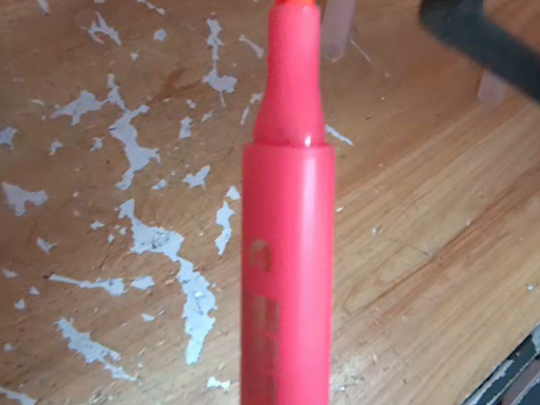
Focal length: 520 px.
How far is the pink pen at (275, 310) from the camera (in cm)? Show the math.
Physical size ≈ 1.3 cm
Opposite edges: (243, 310), (331, 312)
Apparent size = √((331 − 243)² + (312 − 310)²) = 88 px
Distance = focal length × physical size / apparent size = 520 × 1.3 / 88 = 7.7 cm
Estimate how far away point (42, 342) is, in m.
0.202
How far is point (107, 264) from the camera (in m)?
0.217
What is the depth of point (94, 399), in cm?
20.5
